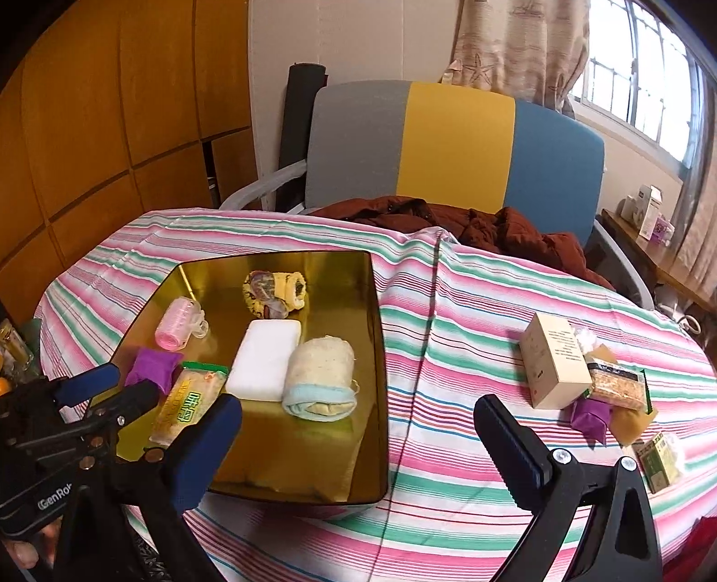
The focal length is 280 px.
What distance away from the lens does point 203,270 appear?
35.2 centimetres

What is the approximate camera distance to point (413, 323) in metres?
0.32

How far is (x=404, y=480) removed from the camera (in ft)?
0.59

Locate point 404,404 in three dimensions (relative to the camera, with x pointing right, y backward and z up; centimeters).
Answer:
(4.2, -23.6, -10.2)

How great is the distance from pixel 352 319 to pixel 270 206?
4.384 feet

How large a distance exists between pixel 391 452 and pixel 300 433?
7.9 cm

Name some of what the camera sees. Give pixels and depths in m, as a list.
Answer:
- cream box [555, 357]: 0.221 m
- brown jacket [471, 222]: 0.784 m
- bench [456, 147]: 0.825 m

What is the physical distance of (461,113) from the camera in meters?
0.77

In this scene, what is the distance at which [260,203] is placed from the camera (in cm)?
152.5

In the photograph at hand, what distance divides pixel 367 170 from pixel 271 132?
0.74 meters

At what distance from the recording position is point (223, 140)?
111.4 cm

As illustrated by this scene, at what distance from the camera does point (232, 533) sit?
13.7 centimetres

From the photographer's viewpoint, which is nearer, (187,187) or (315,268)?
(315,268)

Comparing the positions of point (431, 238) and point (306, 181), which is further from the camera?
point (306, 181)

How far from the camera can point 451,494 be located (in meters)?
0.17

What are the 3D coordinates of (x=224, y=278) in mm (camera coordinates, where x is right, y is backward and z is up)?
(-188, -360, 20)

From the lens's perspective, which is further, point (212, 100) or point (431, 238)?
point (212, 100)

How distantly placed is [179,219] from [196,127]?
2.229 ft
